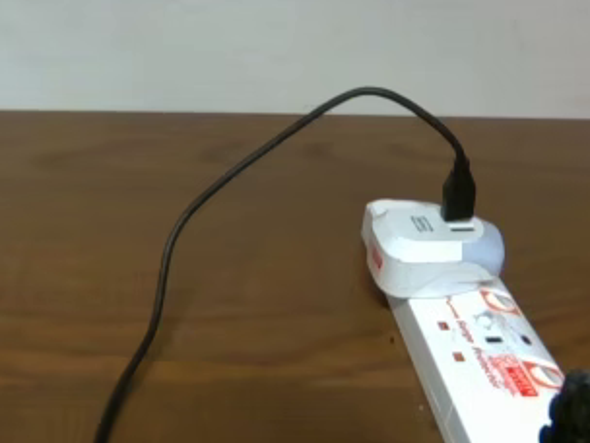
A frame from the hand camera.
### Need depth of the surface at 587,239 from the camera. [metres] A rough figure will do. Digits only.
0.47

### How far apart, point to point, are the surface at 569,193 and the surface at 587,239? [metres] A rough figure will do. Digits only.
0.07

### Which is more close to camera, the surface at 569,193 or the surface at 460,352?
surface at 460,352

